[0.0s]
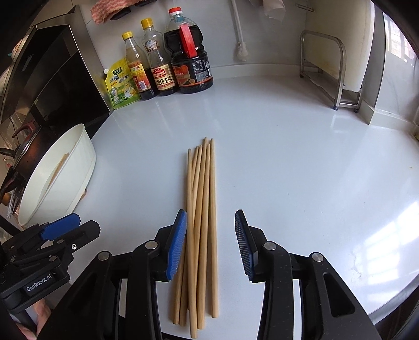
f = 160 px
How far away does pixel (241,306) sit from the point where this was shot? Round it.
In camera coordinates, pixel (241,306) has a depth of 0.11 metres.

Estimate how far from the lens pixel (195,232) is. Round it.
The distance between the lens and pixel (195,232) is 0.17 metres.

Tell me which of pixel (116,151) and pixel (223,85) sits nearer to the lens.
Between pixel (116,151) and pixel (223,85), the lens is nearest to pixel (116,151).

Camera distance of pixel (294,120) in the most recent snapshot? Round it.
Pixel (294,120) in the most recent snapshot lies at roughly 0.25 metres from the camera.

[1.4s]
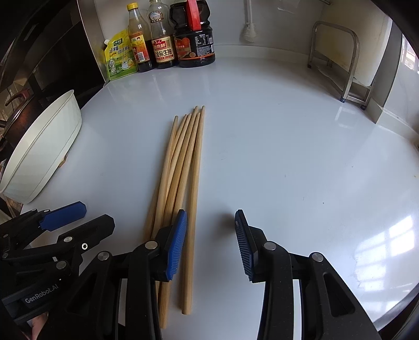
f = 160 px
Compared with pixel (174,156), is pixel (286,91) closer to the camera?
no

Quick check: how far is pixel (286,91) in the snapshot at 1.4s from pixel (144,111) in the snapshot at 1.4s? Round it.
The direct distance between pixel (286,91) in the snapshot at 1.4s and pixel (144,111) in the snapshot at 1.4s works out to 0.25 metres.

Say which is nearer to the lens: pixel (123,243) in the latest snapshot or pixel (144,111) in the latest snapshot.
When pixel (123,243) in the latest snapshot and pixel (144,111) in the latest snapshot are compared by distance to the camera, the closer is pixel (123,243) in the latest snapshot.

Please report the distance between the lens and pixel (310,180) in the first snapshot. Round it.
By my estimate, pixel (310,180) in the first snapshot is 0.18 metres from the camera.

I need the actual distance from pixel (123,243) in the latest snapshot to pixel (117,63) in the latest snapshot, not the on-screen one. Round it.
The distance from pixel (123,243) in the latest snapshot to pixel (117,63) in the latest snapshot is 0.57 metres.

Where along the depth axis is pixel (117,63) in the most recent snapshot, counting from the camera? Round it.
The camera is separated from pixel (117,63) in the most recent snapshot by 0.37 metres.

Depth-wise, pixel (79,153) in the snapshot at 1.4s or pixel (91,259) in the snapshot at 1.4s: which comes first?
Comparing pixel (79,153) in the snapshot at 1.4s and pixel (91,259) in the snapshot at 1.4s, the smaller distance from the camera belongs to pixel (91,259) in the snapshot at 1.4s.

